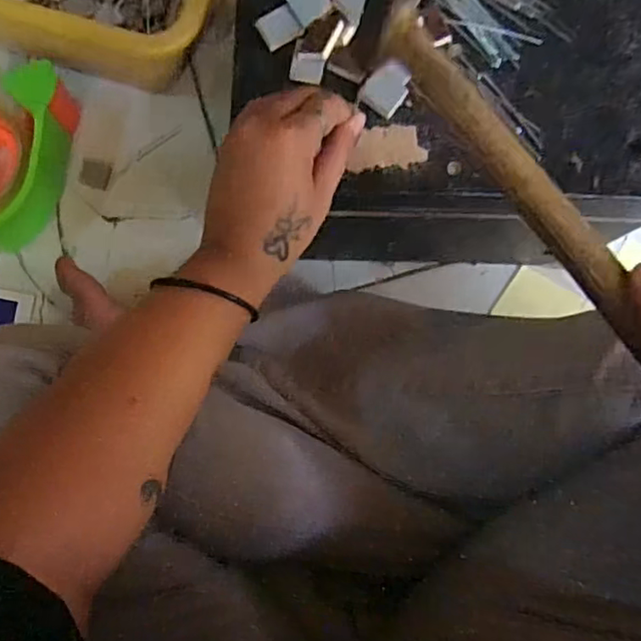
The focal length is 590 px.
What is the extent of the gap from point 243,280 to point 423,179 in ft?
0.463

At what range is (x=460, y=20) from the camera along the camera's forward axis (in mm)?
419

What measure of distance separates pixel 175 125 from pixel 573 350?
369 mm

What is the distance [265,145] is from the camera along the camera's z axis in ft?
1.041

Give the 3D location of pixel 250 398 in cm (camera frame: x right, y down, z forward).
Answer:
(-5.0, 5.5, 39.2)

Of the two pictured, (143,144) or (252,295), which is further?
(143,144)

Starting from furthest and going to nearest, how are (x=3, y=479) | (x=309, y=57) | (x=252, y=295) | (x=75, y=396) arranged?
1. (x=309, y=57)
2. (x=252, y=295)
3. (x=75, y=396)
4. (x=3, y=479)

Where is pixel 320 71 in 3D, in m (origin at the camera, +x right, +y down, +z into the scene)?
(-0.007, -0.152, 0.399)

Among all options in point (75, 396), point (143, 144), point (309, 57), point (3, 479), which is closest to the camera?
point (3, 479)

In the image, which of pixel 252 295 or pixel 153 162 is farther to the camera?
pixel 153 162

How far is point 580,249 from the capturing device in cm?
27.2

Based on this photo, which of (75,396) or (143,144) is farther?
(143,144)

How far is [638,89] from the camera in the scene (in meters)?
0.425

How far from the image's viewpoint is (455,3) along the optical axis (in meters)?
0.421

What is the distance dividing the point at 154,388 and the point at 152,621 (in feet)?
0.529

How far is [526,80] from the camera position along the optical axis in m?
0.420

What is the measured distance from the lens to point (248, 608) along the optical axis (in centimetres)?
35.1

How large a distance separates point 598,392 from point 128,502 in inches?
10.04

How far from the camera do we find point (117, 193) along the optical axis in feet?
1.678

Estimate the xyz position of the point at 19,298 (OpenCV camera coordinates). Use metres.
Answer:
(-0.268, -0.019, 0.481)

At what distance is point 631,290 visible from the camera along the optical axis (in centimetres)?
26.8

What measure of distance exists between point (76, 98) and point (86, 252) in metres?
0.137

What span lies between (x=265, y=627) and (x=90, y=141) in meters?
0.425
